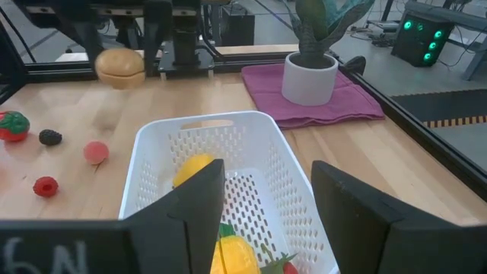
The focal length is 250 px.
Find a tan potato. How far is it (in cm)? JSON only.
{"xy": [119, 63], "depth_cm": 23.5}
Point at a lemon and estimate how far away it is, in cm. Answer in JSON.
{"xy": [198, 160], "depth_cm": 29.2}
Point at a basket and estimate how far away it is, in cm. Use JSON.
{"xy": [269, 208], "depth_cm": 28.7}
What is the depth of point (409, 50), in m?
2.961
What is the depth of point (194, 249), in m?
0.069
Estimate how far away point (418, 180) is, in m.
0.332
